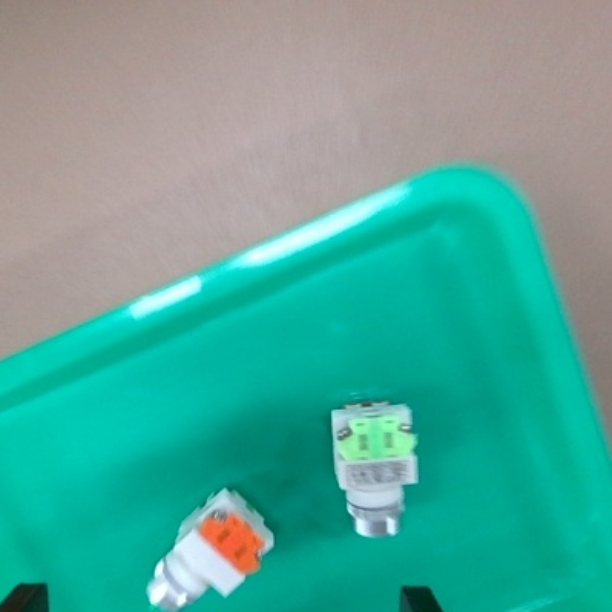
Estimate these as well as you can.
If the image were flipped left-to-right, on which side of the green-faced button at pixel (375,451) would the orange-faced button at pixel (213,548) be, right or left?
right

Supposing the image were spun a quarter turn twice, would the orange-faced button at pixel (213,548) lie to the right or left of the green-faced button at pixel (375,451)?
right

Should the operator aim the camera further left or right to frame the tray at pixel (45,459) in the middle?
left

